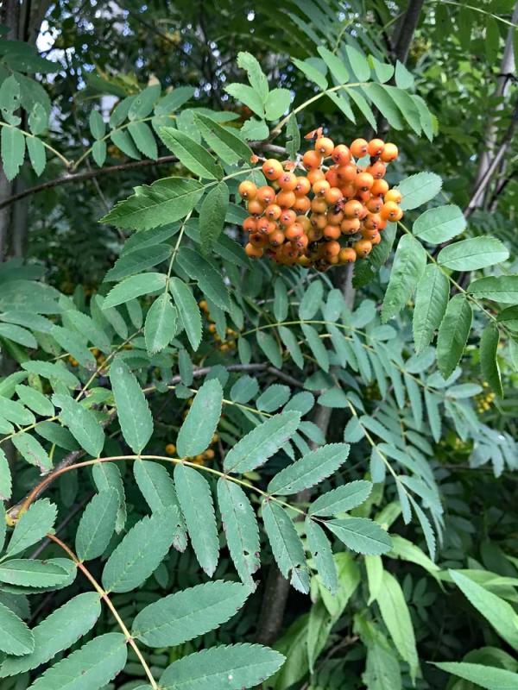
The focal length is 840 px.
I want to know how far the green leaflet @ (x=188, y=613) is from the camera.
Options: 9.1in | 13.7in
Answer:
13.7in
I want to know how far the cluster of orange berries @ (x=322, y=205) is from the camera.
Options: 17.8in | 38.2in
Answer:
17.8in
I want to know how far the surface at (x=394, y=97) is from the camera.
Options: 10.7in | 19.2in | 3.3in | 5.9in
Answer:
19.2in
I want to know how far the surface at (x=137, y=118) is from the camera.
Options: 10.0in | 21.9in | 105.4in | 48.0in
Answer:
21.9in
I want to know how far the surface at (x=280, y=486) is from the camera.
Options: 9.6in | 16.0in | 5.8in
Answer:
16.0in
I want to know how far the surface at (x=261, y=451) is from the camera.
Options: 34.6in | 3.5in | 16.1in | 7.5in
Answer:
16.1in
